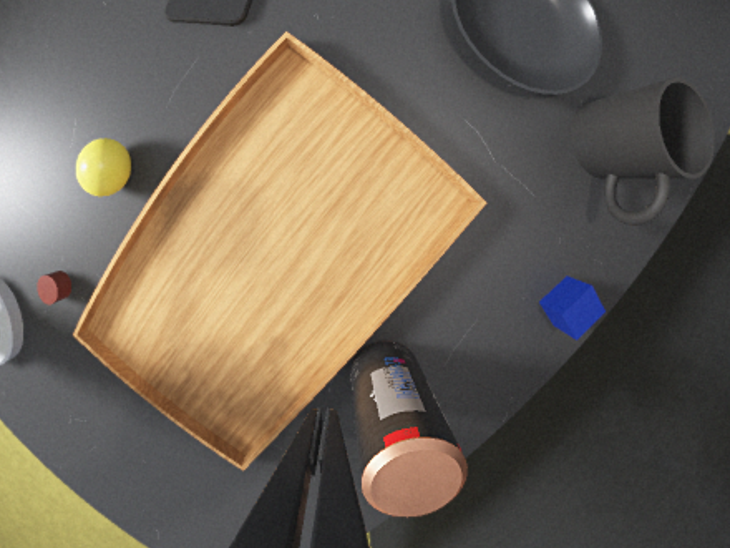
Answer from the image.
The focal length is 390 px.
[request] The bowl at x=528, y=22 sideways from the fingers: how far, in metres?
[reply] right by 0.140 m
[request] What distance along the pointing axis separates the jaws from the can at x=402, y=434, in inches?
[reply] about 0.9 in
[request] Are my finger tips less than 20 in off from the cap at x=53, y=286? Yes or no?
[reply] yes
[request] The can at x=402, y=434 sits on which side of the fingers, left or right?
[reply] right
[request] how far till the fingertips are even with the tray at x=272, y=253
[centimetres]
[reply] about 14.7 cm
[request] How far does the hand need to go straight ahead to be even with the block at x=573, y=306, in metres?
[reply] about 0.128 m
